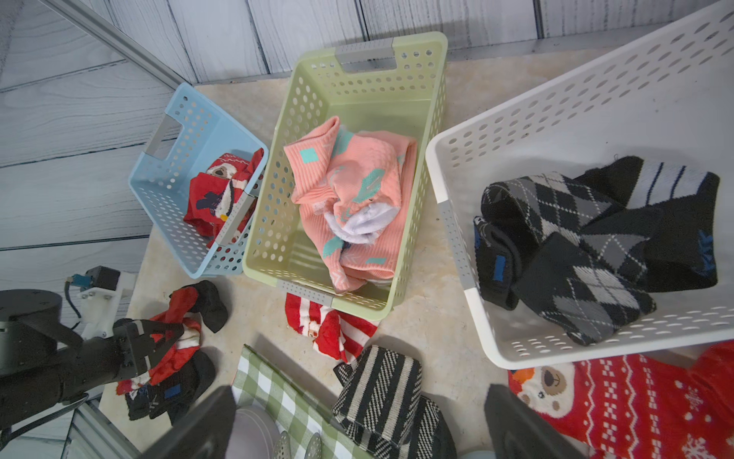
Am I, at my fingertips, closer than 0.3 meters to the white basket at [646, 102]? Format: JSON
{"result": false}

